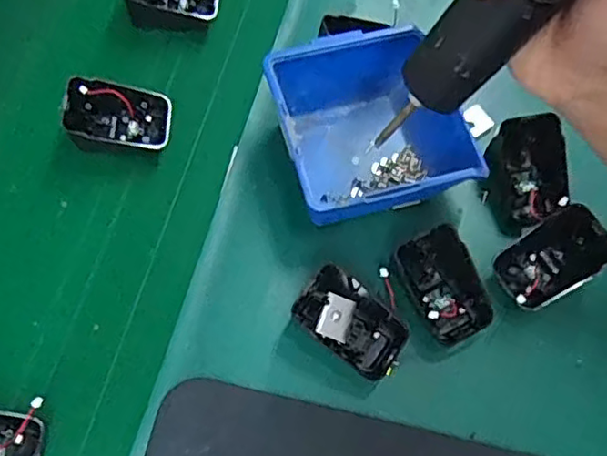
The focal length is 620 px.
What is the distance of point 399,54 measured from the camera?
1.392ft

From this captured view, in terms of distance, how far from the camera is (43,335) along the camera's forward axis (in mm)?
388

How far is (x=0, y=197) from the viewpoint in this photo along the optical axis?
42.2 centimetres

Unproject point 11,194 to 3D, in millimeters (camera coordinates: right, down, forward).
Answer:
(-201, -23, 422)

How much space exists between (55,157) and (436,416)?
1.016 ft

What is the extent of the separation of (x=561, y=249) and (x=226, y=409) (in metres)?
0.238

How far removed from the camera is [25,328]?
0.390m

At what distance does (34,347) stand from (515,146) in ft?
1.142

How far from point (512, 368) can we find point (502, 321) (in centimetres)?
3.0

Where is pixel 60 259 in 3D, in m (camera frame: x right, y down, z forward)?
(-0.163, 0.021, 0.408)

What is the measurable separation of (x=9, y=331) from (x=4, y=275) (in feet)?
0.131

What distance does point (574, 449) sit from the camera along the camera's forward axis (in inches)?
14.72

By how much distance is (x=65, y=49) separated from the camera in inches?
18.85

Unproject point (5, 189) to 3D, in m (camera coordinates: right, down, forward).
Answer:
(-0.206, -0.026, 0.423)

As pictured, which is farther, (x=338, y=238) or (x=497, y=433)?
(x=338, y=238)

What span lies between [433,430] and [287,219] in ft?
0.542

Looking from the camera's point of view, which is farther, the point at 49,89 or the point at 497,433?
the point at 49,89

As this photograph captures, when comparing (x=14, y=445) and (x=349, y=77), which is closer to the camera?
(x=14, y=445)

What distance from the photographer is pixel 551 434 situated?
37.7 centimetres

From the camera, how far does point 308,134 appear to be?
44.6 centimetres

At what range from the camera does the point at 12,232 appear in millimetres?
415
